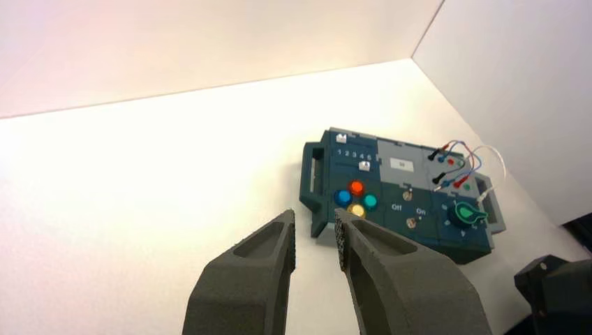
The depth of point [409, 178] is 574 mm.
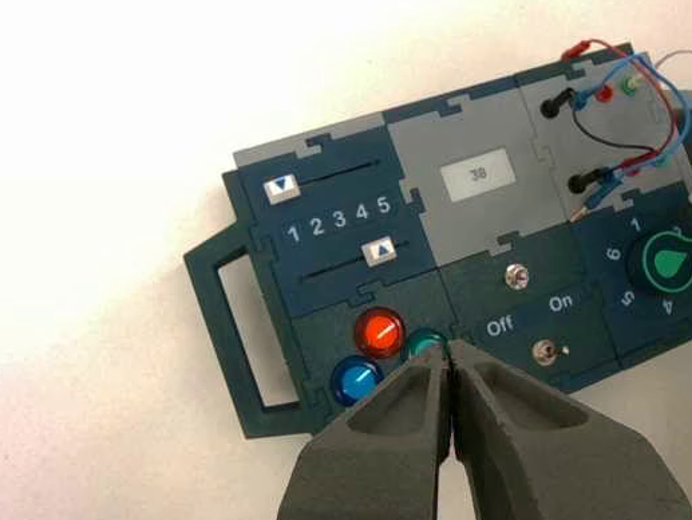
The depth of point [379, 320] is 358 mm.
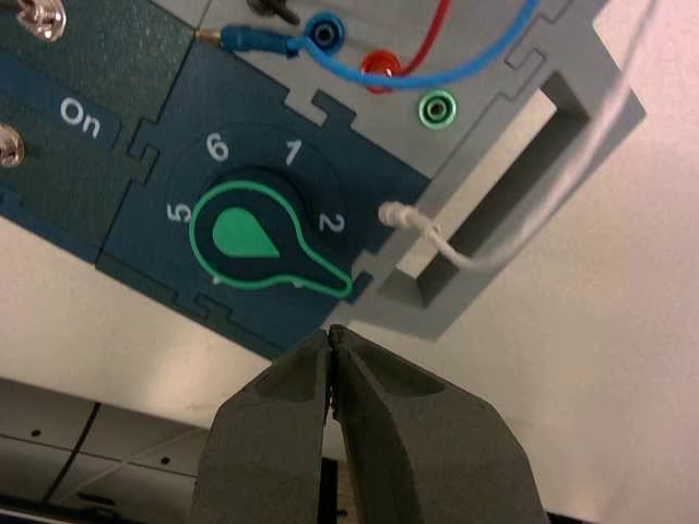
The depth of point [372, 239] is 189 mm.
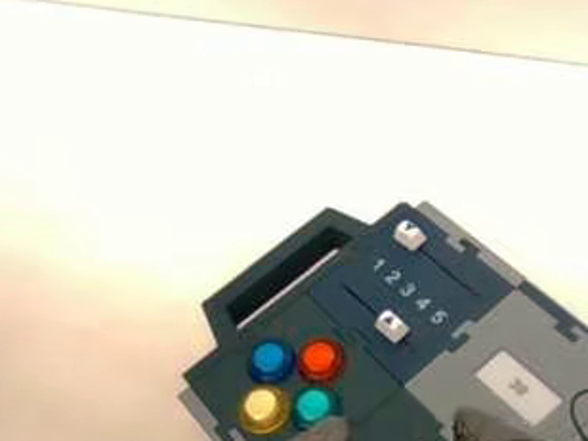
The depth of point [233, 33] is 880 mm.
